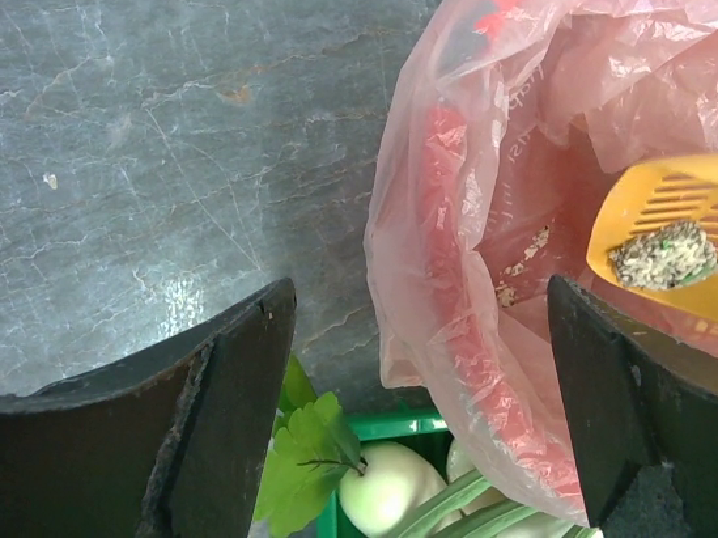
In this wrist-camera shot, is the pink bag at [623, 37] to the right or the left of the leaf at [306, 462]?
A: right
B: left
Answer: A
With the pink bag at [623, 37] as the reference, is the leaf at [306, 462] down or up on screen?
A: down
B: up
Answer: A
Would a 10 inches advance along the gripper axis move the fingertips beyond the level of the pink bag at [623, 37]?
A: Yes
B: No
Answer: A
